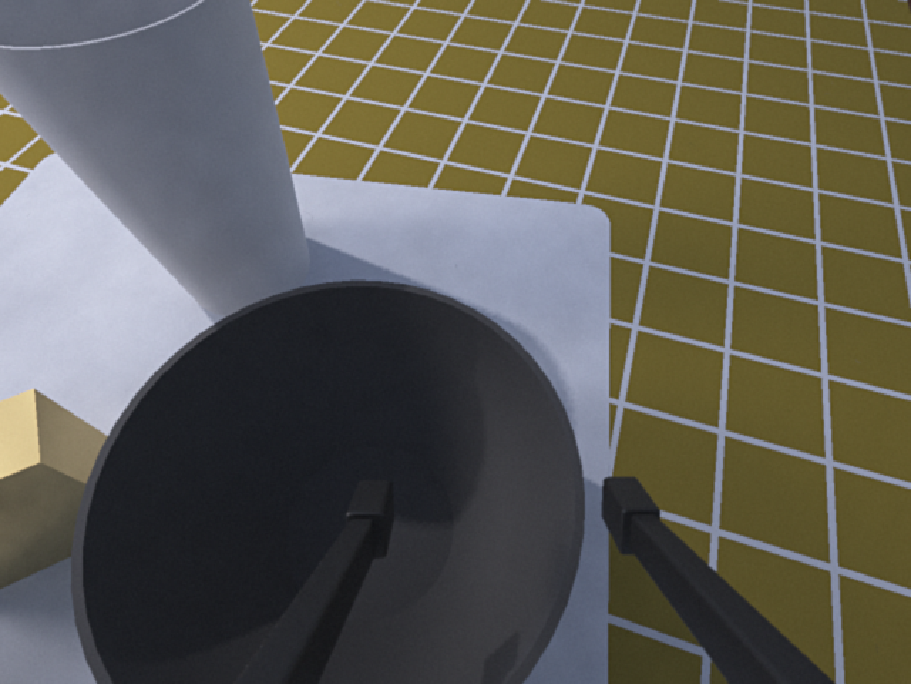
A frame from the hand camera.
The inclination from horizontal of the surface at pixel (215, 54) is 86°.
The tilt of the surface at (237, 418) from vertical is 27°.
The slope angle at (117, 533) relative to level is 81°.
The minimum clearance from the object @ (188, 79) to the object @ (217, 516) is 52 mm.
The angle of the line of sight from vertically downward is 32°.
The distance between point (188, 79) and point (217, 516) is 158 mm.
